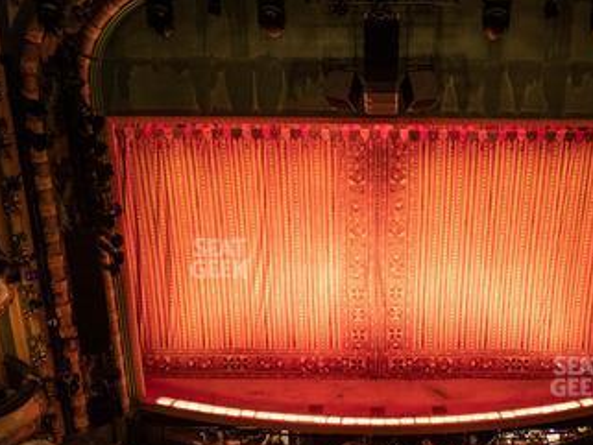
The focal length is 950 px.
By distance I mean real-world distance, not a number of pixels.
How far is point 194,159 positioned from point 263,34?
95.0 inches

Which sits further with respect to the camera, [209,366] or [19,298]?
[209,366]

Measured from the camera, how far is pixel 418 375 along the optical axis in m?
14.3

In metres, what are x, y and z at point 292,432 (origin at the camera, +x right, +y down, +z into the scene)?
(-0.05, 2.91, 12.99)

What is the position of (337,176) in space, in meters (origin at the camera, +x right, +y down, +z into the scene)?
(0.58, -0.64, 13.36)

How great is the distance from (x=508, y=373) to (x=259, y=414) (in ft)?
12.7

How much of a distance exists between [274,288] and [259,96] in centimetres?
340

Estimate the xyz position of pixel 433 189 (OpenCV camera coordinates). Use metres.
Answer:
(1.93, -0.47, 13.31)

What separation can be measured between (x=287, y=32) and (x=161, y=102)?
175cm

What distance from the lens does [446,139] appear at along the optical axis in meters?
13.0

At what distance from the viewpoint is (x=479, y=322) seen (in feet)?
46.3

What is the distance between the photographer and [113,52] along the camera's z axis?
11.8 meters

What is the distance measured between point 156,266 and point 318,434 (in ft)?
11.3

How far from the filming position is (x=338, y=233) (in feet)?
45.1

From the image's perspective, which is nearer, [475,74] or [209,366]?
[475,74]

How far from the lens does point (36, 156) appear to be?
11512mm

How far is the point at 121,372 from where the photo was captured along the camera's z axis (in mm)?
13074

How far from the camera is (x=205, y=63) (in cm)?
1183

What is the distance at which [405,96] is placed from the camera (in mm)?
11460

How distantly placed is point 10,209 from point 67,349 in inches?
80.6

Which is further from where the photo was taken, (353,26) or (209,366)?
(209,366)
